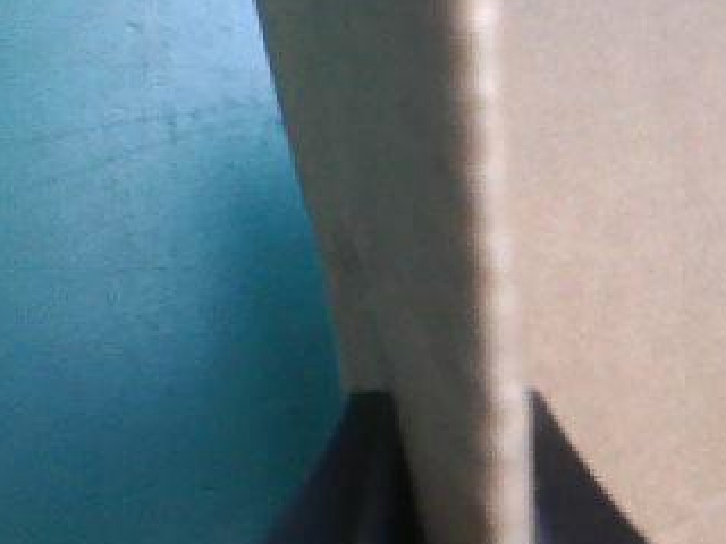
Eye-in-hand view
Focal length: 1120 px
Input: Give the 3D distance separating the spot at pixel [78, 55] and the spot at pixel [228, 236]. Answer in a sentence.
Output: The direct distance between the spot at pixel [78, 55] and the spot at pixel [228, 236] works out to 5.8 cm.
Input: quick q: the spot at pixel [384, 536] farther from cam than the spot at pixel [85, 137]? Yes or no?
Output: no
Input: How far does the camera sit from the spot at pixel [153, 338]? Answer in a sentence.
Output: The spot at pixel [153, 338] appears at a camera distance of 28.3 cm.
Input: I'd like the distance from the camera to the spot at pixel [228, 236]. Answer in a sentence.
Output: Measured from the camera, the spot at pixel [228, 236] is 28.7 cm away.
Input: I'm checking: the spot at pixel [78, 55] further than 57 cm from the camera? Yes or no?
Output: no
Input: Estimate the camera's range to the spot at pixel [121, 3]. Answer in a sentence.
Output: The spot at pixel [121, 3] sits 28.5 cm from the camera.
